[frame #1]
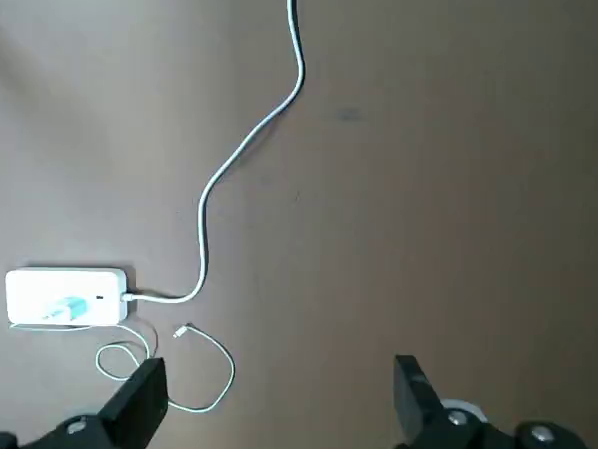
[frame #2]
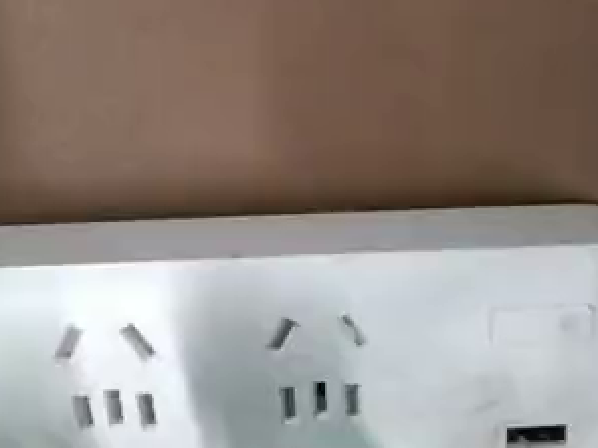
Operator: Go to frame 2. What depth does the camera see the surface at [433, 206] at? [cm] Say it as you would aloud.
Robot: seventeen centimetres
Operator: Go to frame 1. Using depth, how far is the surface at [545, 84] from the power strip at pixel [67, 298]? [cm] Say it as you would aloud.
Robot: eighty-two centimetres
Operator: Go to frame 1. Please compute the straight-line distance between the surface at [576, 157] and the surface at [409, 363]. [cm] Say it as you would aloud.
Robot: sixty-three centimetres
